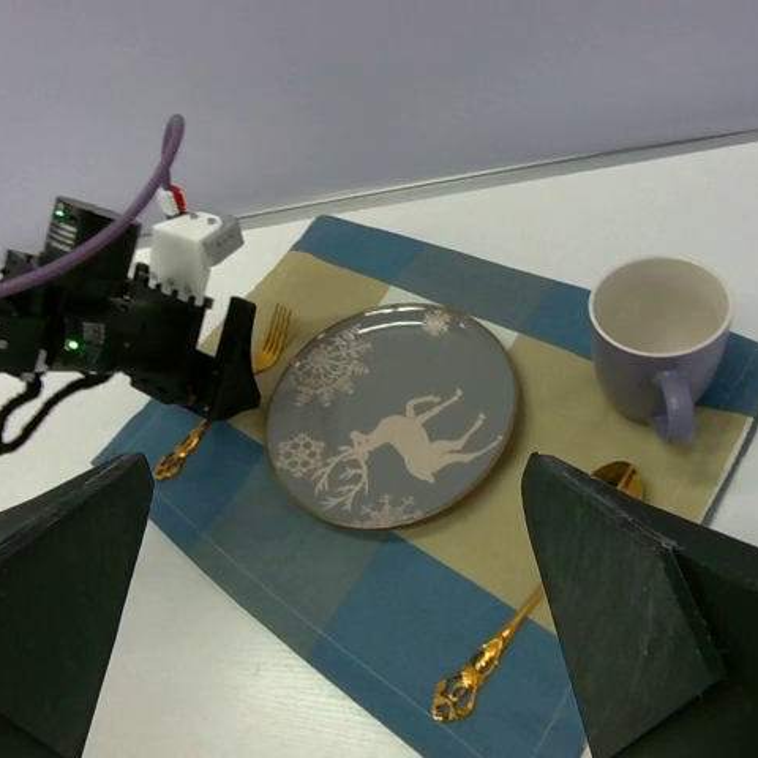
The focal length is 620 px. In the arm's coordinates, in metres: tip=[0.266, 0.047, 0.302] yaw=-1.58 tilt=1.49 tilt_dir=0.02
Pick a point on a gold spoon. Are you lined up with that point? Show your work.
Gold spoon: pixel (455, 695)
Where the gripper would land if lowered straight down: (495, 688)
Gap right in the image ≈ -0.025 m
Gap up in the image ≈ -0.003 m
Image right, in the arm's axes = (cos(yaw), sin(yaw)) = (cos(-1.58), sin(-1.58)) = (-0.009, -1.000)
Image up, in the arm's axes = (-sin(yaw), cos(yaw)) = (1.000, -0.009)
Move = gap right × image right + gap up × image up = -0.025 × (-0.009, -1.000) + (-0.003) × (1.000, -0.009) = (-0.003, 0.025) m
Goal = tip + move = (0.266, 0.047) + (-0.003, 0.025) = (0.263, 0.072) m
Distance to move = √((-0.003)² + 0.025²) = 0.025 m
Lined up (within 0.02 m)? 0.025 ≥ 0.02, so no
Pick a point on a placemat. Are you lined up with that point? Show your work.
Placemat: pixel (386, 608)
Where the gripper would land if lowered straight down: (495, 688)
Gap right in the image ≈ -0.068 m
Gap up in the image ≈ 0.054 m
Image right, in the arm's axes = (cos(yaw), sin(yaw)) = (cos(-1.58), sin(-1.58)) = (-0.009, -1.000)
Image up, in the arm's axes = (-sin(yaw), cos(yaw)) = (1.000, -0.009)
Move = gap right × image right + gap up × image up = -0.068 × (-0.009, -1.000) + 0.054 × (1.000, -0.009) = (0.055, 0.068) m
Goal = tip + move = (0.266, 0.047) + (0.055, 0.068) = (0.321, 0.115) m
Distance to move = √(0.055² + 0.068²) = 0.087 m
Lined up (within 0.02 m)? 0.087 ≥ 0.02, so no
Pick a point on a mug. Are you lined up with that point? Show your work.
Mug: pixel (659, 308)
Where the gripper would land if lowered straight down: (495, 688)
Gap right in the image ≈ 0.148 m
Gap up in the image ≈ 0.214 m
Image right, in the arm's axes = (cos(yaw), sin(yaw)) = (cos(-1.58), sin(-1.58)) = (-0.009, -1.000)
Image up, in the arm's axes = (-sin(yaw), cos(yaw)) = (1.000, -0.009)
Move = gap right × image right + gap up × image up = 0.148 × (-0.009, -1.000) + 0.214 × (1.000, -0.009) = (0.213, -0.150) m
Goal = tip + move = (0.266, 0.047) + (0.213, -0.150) = (0.479, -0.103) m
Distance to move = √(0.213² + (-0.150)²) = 0.261 m
Lined up (within 0.02 m)? 0.261 ≥ 0.02, so no
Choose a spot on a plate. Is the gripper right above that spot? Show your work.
Plate: pixel (392, 411)
Where the gripper would land if lowered straight down: (495, 688)
Gap right in the image ≈ -0.055 m
Gap up in the image ≈ 0.213 m
Image right, in the arm's axes = (cos(yaw), sin(yaw)) = (cos(-1.58), sin(-1.58)) = (-0.009, -1.000)
Image up, in the arm's axes = (-sin(yaw), cos(yaw)) = (1.000, -0.009)
Move = gap right × image right + gap up × image up = -0.055 × (-0.009, -1.000) + 0.213 × (1.000, -0.009) = (0.213, 0.053) m
Goal = tip + move = (0.266, 0.047) + (0.213, 0.053) = (0.479, 0.100) m
Distance to move = √(0.213² + 0.053²) = 0.219 m
Lined up (within 0.02 m)? 0.219 ≥ 0.02, so no
